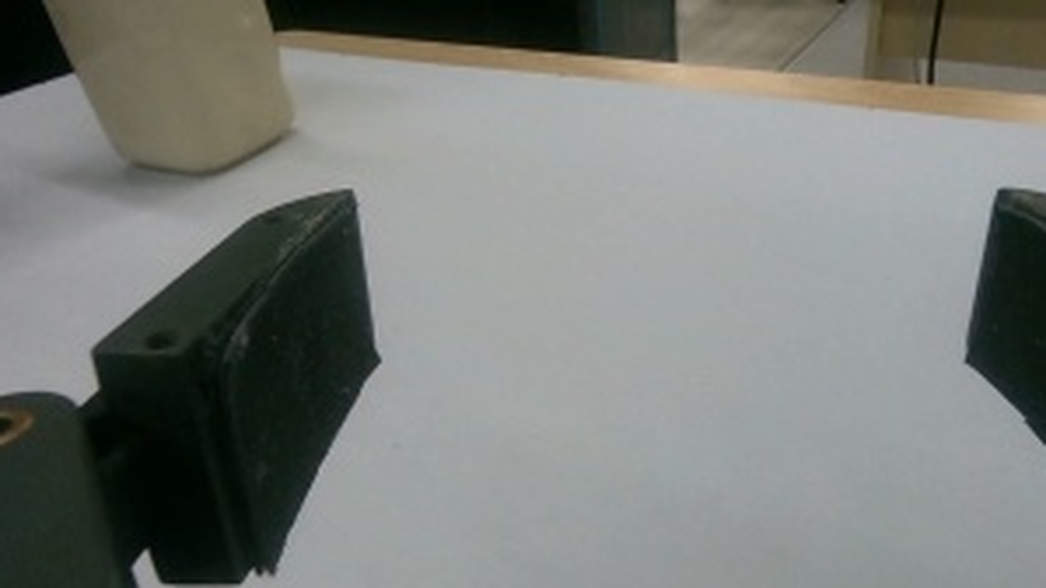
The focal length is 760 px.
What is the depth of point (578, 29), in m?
1.665
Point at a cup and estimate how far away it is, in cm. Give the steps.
Pixel: (166, 50)
Edge pixels: (82, 84), (271, 21)
Size in pixels = √((271 − 82)² + (84 − 21)²) = 199 px
Real size ≈ 10.1 cm
Distance = focal length × real size / size in pixels = 760 × 10.1 / 199 = 38.6 cm
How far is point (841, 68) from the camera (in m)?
2.520
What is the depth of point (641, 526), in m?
0.199
